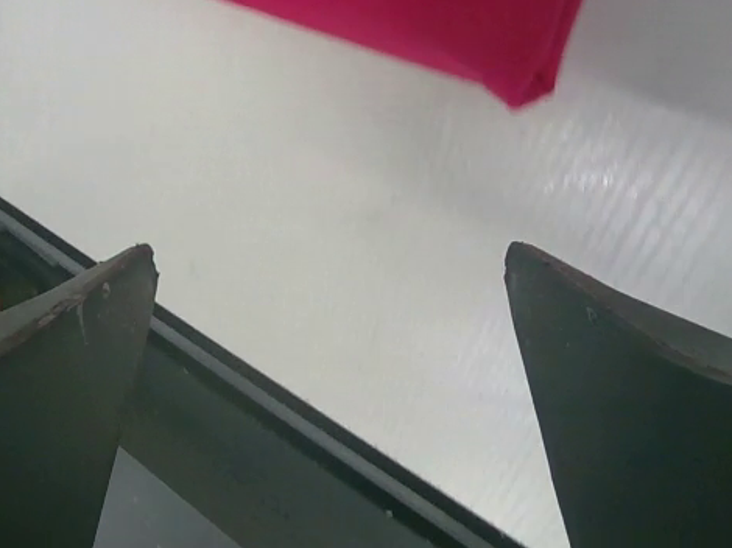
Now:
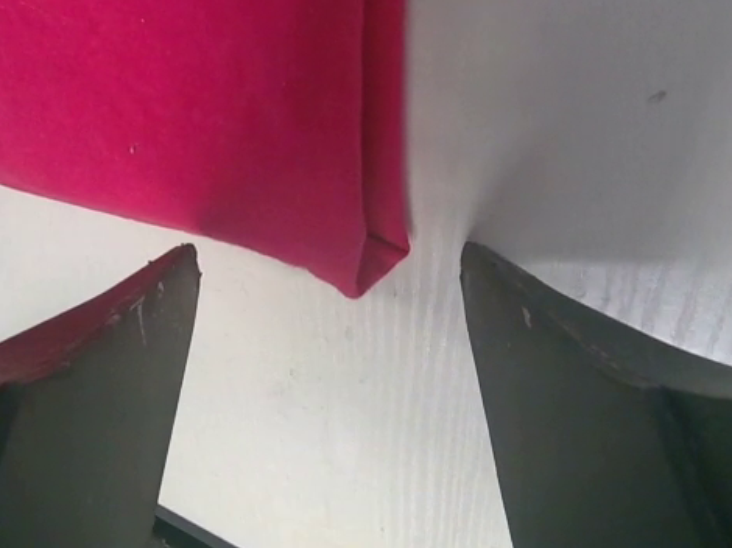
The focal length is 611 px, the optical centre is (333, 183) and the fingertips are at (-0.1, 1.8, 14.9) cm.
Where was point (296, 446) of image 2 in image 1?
[368, 270]
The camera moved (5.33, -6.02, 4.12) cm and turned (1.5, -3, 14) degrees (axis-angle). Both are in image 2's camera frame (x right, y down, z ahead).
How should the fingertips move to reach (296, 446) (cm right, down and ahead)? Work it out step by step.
Match in image 1: (368, 270)
Lens distortion: small
Corrected for the turn = (368, 270) rotated by (-1.5, 3, -14) degrees = (422, 272)
Shift in y = 272 − 446 = -174 px
Pixels from centre = 272 − 183 = 89 px
Depth = (focal length × move down − pixels from centre × move ahead) / shift = (611 × (-6.02) − 89 × 4.12) / (-174) = (-3678.22 − 366.68) / (-174) = -4044.9 / (-174) = 23.2 cm
Right of the camera = (x − centre x) × depth / focal length = (296 − 333) × 23.2 / 611 = -1.4 cm
Down from the camera = (y − centre y) × depth / focal length = (446 − 183) × 23.2 / 611 = 10.0 cm
Offset = (right, down, depth) − fingertips = (-1.4, 10.0, 23.2) − (-0.1, 1.8, 14.9) = (-1.3, 8.2, 8.3) cm
Between the fingers? no
